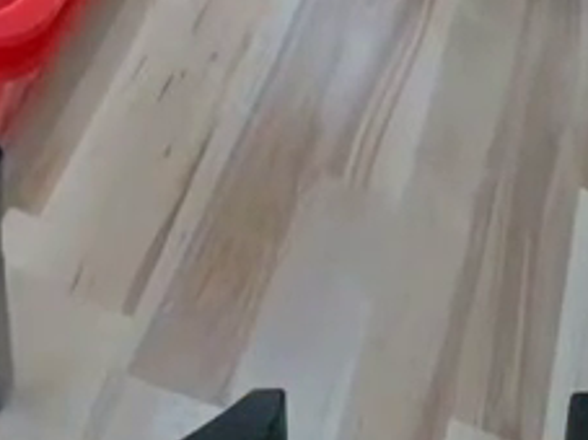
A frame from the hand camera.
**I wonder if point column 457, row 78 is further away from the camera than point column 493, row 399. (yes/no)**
yes

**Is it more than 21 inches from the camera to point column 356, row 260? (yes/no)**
no

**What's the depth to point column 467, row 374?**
It's 13.7 inches away.

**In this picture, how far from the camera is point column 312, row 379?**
It's 12.9 inches away.

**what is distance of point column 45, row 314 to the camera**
12.2 inches.

